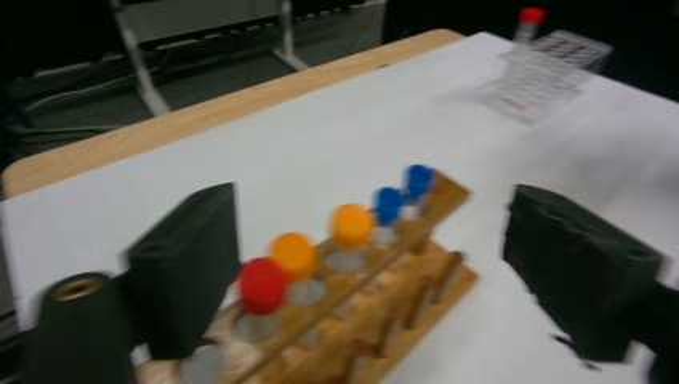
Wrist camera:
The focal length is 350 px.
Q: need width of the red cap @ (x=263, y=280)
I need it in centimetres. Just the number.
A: 1.8
